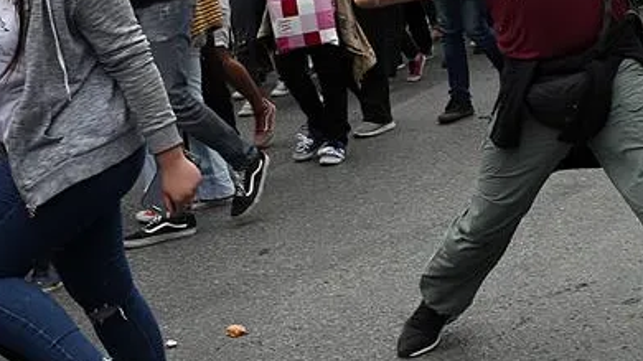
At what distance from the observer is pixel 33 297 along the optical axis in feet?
10.4

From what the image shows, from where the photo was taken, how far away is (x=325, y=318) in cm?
472

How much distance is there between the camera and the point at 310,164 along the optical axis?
24.7 feet

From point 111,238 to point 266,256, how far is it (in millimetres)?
2173

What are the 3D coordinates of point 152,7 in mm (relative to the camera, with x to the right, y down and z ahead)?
(-765, -783, 6026)

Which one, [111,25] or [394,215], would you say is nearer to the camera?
[111,25]

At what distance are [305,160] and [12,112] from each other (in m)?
4.46

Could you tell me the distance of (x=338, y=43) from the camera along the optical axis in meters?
7.44

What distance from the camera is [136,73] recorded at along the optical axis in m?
3.17

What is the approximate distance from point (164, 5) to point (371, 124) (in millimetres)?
2452

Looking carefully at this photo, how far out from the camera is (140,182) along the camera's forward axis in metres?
7.05

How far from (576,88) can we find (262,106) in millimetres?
3982

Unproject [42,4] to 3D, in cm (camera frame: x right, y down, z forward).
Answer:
(-66, -41, 312)

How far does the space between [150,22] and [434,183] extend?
162 cm

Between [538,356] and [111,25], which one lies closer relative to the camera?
[111,25]

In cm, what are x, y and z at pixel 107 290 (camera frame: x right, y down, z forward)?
(-56, 29, 353)

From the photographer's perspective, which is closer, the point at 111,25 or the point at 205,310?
the point at 111,25

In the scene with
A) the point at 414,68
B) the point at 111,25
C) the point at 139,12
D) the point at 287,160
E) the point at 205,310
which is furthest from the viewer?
the point at 414,68

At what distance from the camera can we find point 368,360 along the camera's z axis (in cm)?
426

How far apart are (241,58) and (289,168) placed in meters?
2.16

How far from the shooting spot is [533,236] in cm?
542

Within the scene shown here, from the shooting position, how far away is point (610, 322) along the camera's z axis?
14.2 feet

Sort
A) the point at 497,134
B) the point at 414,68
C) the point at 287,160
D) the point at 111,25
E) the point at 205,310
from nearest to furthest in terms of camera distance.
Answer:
1. the point at 111,25
2. the point at 497,134
3. the point at 205,310
4. the point at 287,160
5. the point at 414,68
